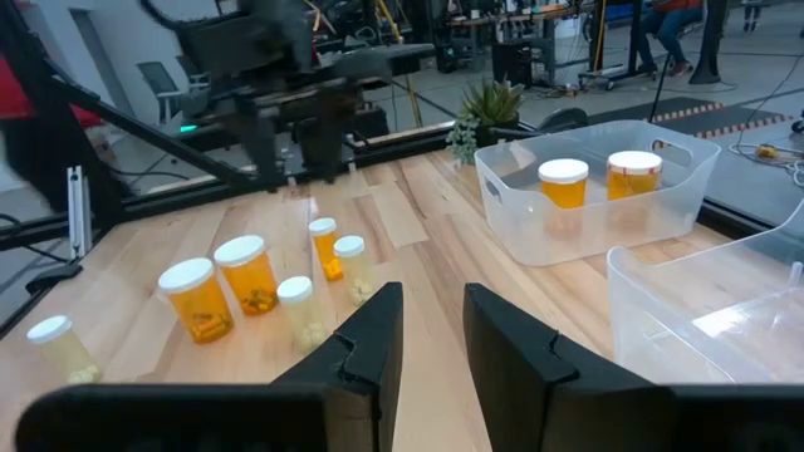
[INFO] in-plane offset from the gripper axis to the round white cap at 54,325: left by 278mm; down by 125mm
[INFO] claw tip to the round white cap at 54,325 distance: 347mm
